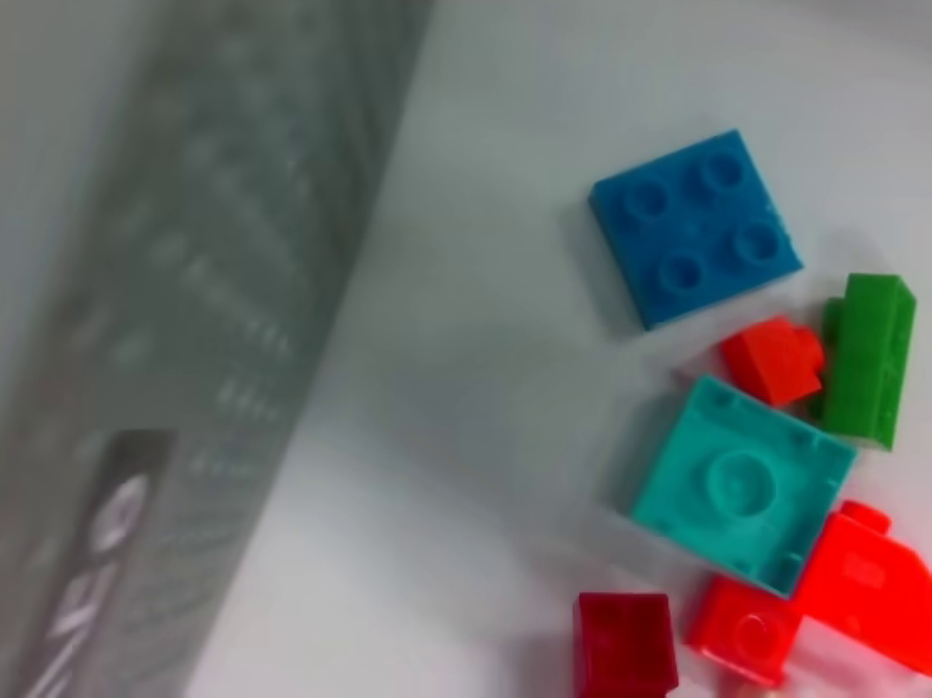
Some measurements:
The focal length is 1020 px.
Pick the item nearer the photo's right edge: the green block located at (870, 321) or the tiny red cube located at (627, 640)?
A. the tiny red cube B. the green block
B
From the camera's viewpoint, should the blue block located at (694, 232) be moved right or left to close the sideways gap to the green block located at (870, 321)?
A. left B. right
B
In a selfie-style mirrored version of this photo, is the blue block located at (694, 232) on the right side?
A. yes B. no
B
